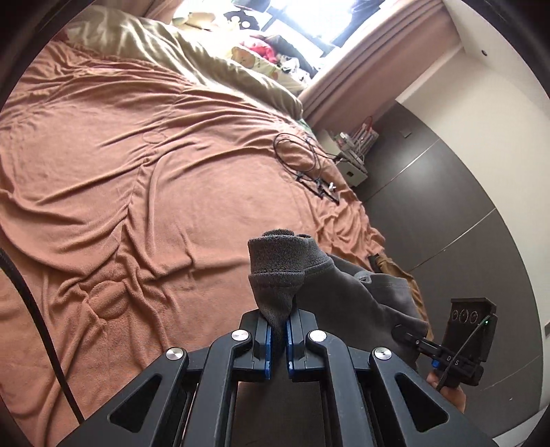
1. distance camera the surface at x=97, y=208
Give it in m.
0.227 metres
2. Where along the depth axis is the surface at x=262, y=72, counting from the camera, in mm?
1175 millimetres
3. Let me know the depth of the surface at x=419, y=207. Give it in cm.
130.9 centimetres
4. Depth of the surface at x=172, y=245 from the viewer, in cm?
27.9 centimetres
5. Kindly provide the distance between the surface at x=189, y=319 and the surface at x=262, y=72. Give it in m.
1.598 metres
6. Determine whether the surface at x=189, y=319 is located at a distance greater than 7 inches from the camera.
yes
